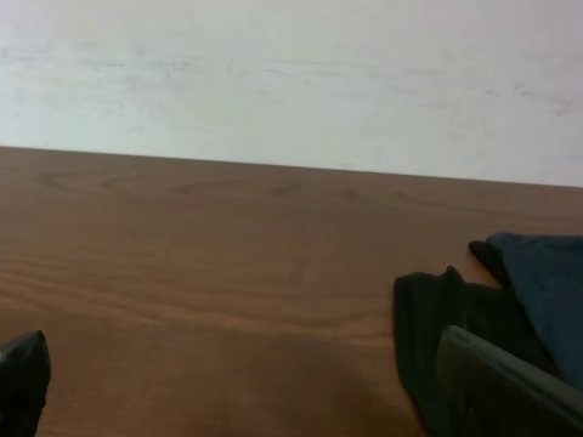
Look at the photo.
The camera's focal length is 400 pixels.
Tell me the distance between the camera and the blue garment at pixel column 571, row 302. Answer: About 334 mm
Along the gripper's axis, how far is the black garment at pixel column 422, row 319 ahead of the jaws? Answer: About 193 mm
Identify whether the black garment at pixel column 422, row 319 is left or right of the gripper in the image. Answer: Right
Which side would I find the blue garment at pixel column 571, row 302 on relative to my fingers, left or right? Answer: Right
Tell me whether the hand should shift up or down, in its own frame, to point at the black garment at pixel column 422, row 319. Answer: Down
